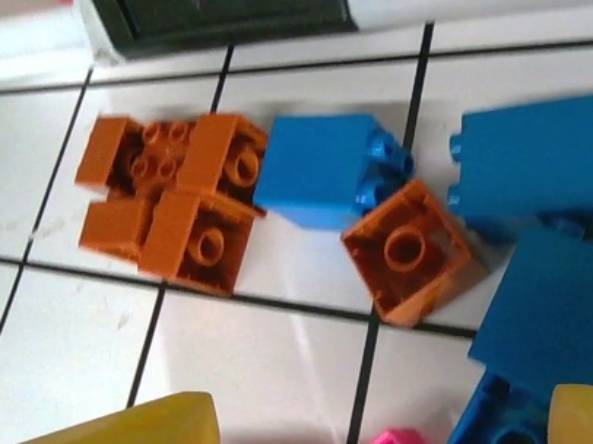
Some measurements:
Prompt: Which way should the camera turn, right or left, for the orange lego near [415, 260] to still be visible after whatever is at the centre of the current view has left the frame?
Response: right

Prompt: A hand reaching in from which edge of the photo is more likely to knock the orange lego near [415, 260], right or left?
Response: right

